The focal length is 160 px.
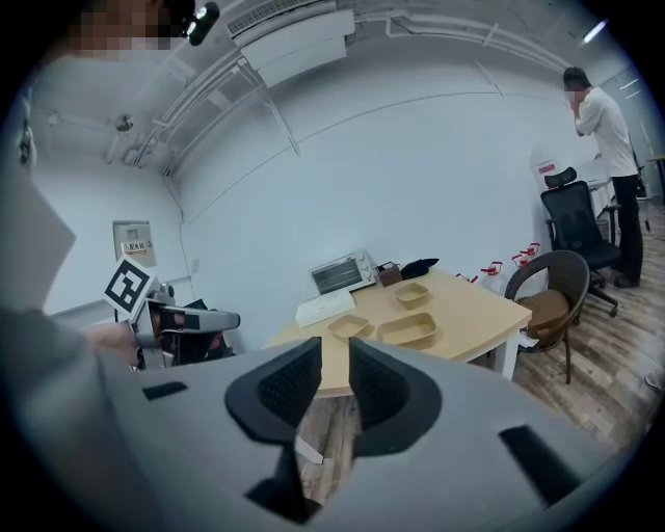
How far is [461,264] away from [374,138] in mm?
1322

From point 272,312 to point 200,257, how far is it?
1226 mm

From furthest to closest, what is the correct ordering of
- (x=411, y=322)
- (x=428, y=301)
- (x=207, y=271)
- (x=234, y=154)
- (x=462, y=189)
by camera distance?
(x=207, y=271), (x=234, y=154), (x=462, y=189), (x=428, y=301), (x=411, y=322)

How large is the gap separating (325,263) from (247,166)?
1368mm

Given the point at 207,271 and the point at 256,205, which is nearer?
the point at 256,205

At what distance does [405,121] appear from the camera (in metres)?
1.062

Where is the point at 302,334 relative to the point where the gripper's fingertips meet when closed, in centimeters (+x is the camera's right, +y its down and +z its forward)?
(-14.5, 31.1, 61.8)

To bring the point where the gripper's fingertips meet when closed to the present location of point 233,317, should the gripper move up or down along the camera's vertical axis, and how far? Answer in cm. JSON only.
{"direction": "down", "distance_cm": 2.8}

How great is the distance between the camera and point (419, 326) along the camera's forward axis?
0.427m

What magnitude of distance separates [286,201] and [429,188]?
4.098ft

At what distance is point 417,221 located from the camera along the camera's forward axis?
116.2cm

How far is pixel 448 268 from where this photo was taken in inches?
45.49

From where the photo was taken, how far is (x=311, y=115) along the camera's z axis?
1214 mm

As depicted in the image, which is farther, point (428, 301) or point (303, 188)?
point (303, 188)

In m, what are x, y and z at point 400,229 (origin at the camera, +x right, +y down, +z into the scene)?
(0.539, -0.253, 1.198)

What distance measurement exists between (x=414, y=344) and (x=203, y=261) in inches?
89.37

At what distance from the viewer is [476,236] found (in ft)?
3.498

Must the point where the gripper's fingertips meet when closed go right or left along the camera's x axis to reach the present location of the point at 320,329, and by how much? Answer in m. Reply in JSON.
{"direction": "left", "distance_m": 0.055}

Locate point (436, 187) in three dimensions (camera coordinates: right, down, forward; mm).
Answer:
(851, -602, 1092)

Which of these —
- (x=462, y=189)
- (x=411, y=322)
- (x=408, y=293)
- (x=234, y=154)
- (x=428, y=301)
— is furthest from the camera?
(x=234, y=154)

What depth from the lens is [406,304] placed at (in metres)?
0.566

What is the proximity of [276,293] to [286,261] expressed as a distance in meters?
0.350

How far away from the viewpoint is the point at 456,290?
520 mm

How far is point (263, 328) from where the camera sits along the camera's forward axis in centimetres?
159.0

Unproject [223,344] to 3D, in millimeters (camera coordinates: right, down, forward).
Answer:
(-1125, 863, 1302)

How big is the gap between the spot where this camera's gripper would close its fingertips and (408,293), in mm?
686

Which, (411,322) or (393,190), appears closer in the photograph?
(411,322)
